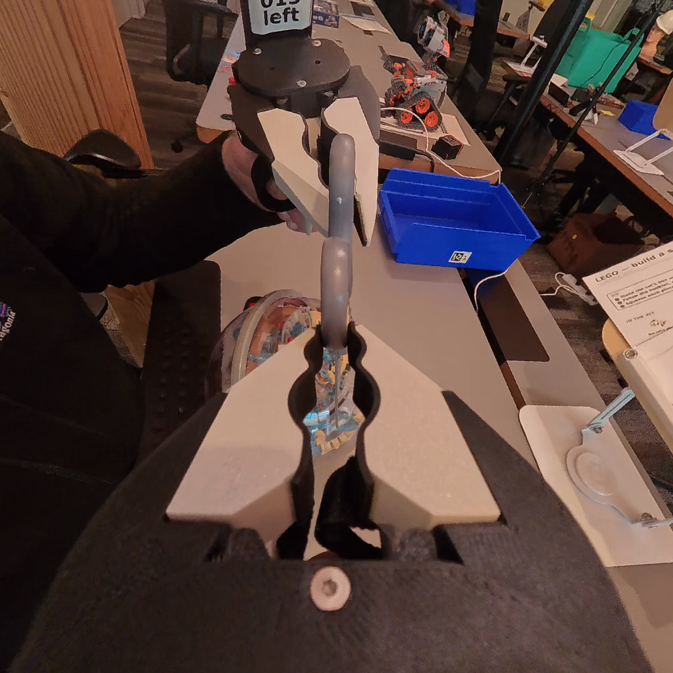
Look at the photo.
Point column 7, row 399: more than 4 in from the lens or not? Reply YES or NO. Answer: YES
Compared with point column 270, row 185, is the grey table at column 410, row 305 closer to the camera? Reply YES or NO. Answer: NO
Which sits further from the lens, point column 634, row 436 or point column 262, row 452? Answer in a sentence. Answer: From the camera's viewpoint, the farther of point column 262, row 452 and point column 634, row 436 is point column 634, row 436.
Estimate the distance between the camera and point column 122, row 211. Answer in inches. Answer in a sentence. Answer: From where the picture was taken, point column 122, row 211 is about 15 in away.
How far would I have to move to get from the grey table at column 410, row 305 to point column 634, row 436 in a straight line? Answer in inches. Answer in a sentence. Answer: The real-world distance between the grey table at column 410, row 305 and point column 634, row 436 is approximately 62 in.
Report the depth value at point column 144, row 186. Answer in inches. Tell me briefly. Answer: Point column 144, row 186 is at a depth of 15 in.
